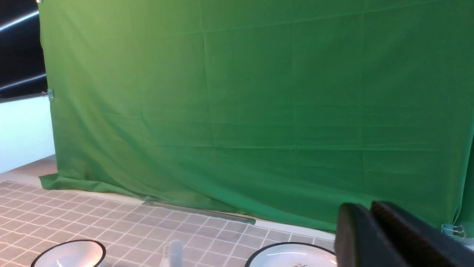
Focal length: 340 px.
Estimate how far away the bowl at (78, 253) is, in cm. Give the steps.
True size ≈ 10.8 cm
Opposite edges: (42, 253), (105, 253)
Size in the image = 105 − 42 = 63 px
Depth = focal length × true size / size in the image = 340 × 10.8 / 63 = 58.3 cm
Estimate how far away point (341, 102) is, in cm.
68.7
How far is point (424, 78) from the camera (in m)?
0.630
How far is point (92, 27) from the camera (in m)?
0.861
